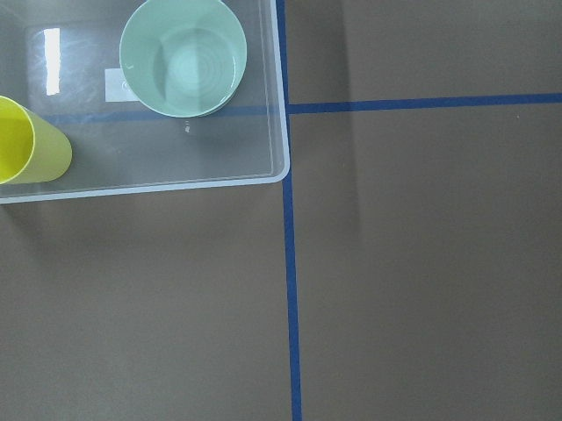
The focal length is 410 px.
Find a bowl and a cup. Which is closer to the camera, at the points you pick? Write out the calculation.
Bowl: at (182, 47), depth ≈ 42.7 cm
Cup: at (36, 151), depth ≈ 35.1 cm
Compare the depths: 35.1 < 42.7
Closer: cup
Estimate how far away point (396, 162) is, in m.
0.42
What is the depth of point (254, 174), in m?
0.43
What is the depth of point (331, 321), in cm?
42.5
